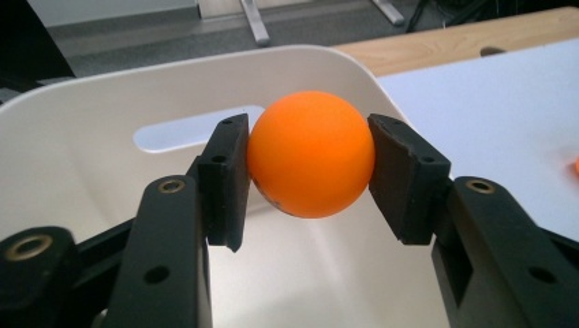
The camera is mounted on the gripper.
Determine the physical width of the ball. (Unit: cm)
about 4.5cm
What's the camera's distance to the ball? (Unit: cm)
about 9.5cm
